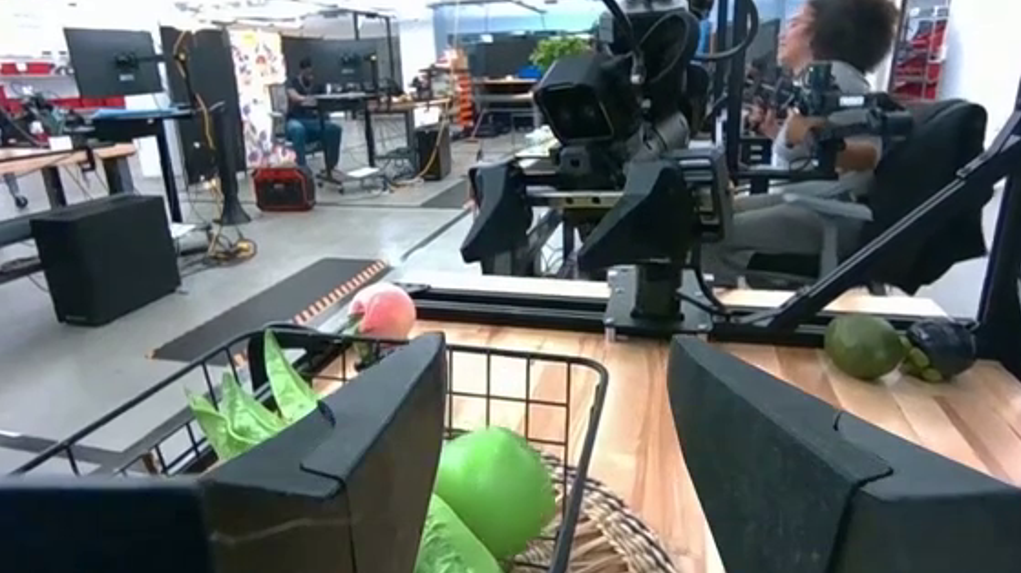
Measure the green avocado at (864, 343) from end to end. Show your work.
Actual size ≈ 6.9 cm
Edge pixels: (840, 368), (887, 321)
Size in the image = √((887 - 840)² + (368 - 321)²) = 66 px
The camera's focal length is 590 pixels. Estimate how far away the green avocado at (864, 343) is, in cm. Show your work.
Depth = focal length × actual size / size in the image = 590 × 6.9 / 66 = 61.7 cm
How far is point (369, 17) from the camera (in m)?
5.342
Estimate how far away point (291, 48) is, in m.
5.348
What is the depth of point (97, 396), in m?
2.318
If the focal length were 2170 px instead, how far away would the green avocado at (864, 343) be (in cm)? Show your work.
Depth = focal length × actual size / size in the image = 2170 × 6.9 / 66 = 226.9 cm
